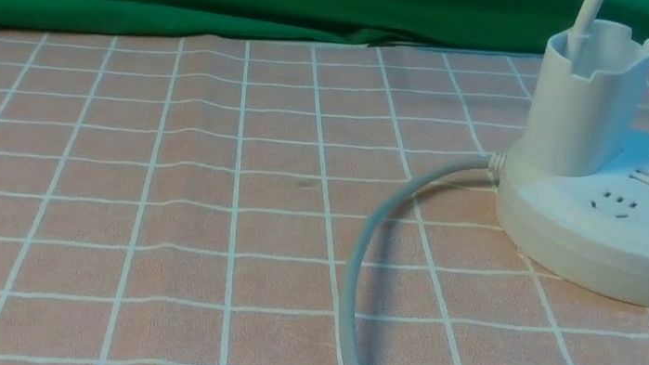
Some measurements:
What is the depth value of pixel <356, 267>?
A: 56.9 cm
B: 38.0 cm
B: 38.0 cm
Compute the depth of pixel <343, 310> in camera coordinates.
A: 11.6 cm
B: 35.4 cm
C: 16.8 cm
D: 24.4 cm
B: 35.4 cm
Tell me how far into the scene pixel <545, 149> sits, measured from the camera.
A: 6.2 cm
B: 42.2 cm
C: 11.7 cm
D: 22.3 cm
B: 42.2 cm
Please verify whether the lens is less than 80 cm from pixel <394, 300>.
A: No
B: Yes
B: Yes
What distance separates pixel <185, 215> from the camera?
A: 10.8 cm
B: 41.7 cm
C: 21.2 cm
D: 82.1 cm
B: 41.7 cm
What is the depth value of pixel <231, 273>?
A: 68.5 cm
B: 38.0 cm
B: 38.0 cm
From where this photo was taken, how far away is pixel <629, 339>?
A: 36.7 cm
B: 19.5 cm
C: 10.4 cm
A: 36.7 cm
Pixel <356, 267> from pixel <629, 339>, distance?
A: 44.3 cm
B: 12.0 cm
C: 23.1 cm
B: 12.0 cm
